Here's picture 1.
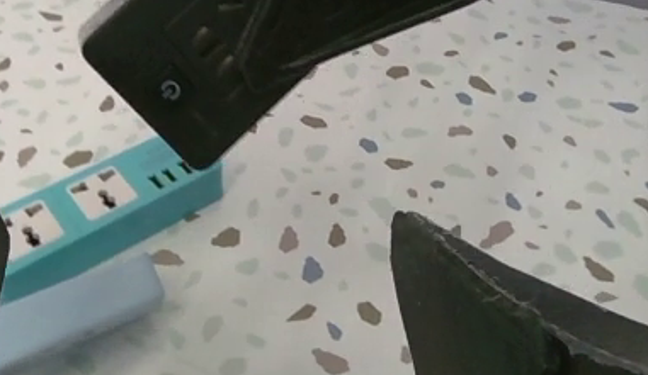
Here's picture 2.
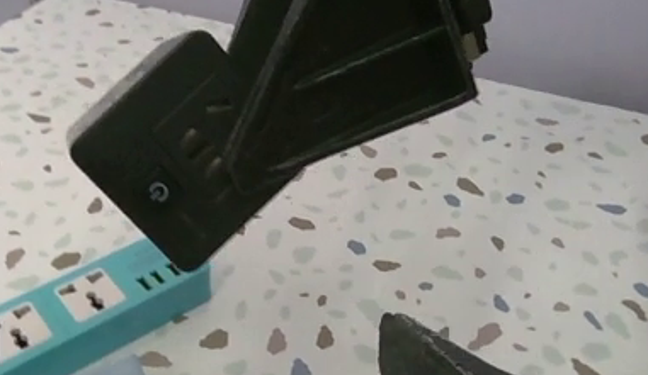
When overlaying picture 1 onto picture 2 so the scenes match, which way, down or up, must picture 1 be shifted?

Down.

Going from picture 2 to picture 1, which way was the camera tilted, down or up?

Down.

